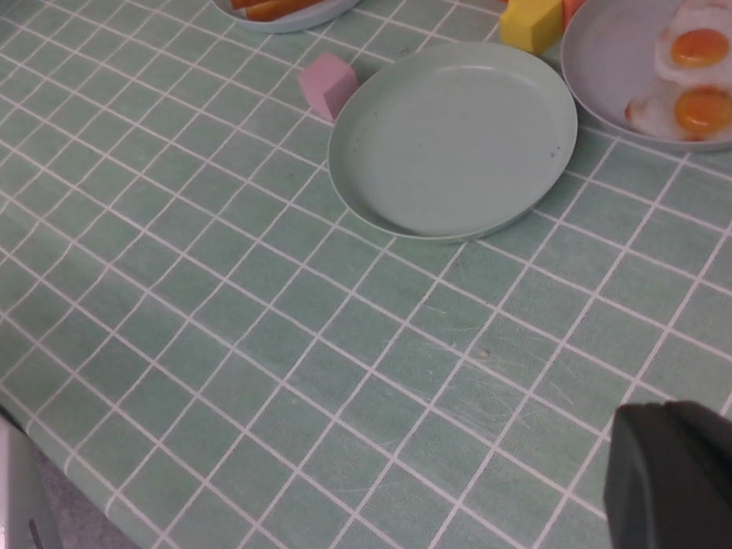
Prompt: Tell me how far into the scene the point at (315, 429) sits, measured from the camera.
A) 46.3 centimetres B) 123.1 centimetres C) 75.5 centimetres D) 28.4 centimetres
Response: A

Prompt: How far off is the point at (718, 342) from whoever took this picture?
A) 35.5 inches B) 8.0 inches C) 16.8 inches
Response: C

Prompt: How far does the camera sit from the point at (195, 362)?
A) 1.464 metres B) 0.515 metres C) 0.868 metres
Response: B

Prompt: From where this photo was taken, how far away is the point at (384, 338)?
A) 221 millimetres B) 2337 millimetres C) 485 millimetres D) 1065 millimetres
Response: C

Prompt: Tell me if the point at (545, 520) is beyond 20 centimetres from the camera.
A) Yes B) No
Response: A

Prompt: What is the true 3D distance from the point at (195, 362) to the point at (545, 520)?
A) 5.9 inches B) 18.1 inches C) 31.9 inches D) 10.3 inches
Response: D

